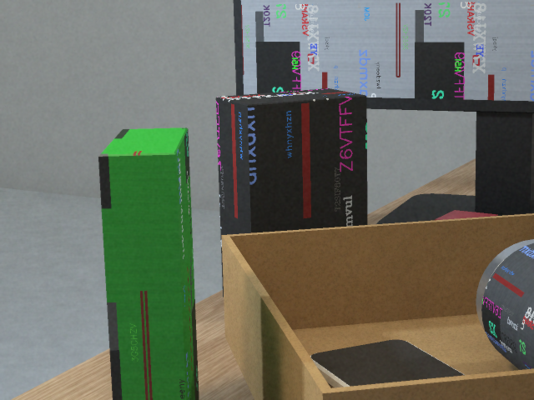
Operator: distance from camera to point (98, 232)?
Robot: Point (98, 232) appears at a camera distance of 13.0 feet.
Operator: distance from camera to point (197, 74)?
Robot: Point (197, 74) appears at a camera distance of 13.7 feet.
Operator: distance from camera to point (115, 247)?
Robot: Point (115, 247) appears at a camera distance of 1.8 feet.
